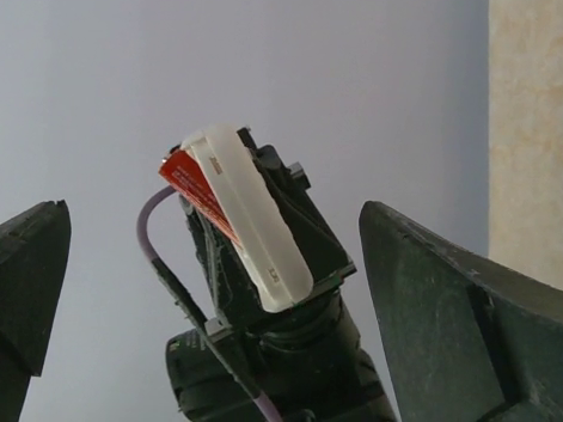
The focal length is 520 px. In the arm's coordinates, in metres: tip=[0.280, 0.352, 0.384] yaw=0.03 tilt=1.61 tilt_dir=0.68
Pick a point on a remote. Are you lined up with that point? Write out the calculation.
Remote: at (250, 219)
Spot straight below the gripper: (211, 209)
Offset right in the image: about -0.001 m
Offset up in the image: about -0.017 m
Image right, in the arm's axes = (cos(yaw), sin(yaw)) = (cos(0.03), sin(0.03)) = (1.000, 0.030)
Image up, in the arm's axes = (-sin(yaw), cos(yaw)) = (-0.030, 1.000)
Move = offset right * image right + offset up * image up = -0.001 * (1.000, 0.030) + (-0.017) * (-0.030, 1.000) = (0.000, -0.017) m
New position = tip + move = (0.280, 0.352) + (0.000, -0.017) = (0.280, 0.335) m
Length of the move = sqrt(0.000^2 + (-0.017)^2) = 0.017 m
Lined up (within 0.02 m)? 0.017 < 0.02, so yes
